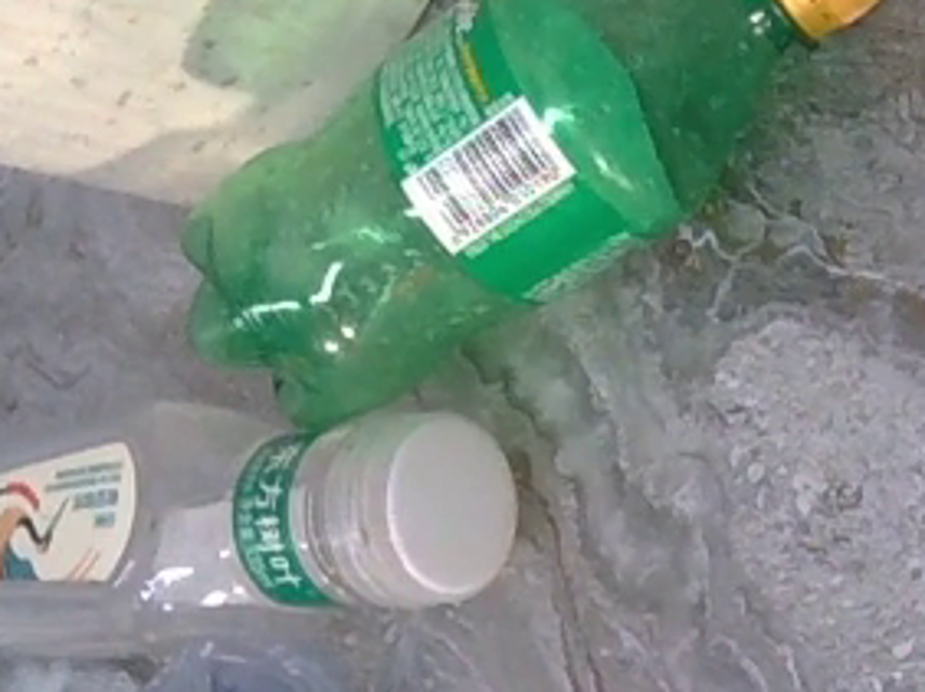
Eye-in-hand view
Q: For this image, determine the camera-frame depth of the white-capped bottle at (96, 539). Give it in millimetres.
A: 288 millimetres
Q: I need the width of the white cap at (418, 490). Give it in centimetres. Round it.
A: 4 centimetres
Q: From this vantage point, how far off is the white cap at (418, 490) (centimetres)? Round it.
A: 26 centimetres
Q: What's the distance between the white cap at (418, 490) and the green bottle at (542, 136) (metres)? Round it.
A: 0.08 metres
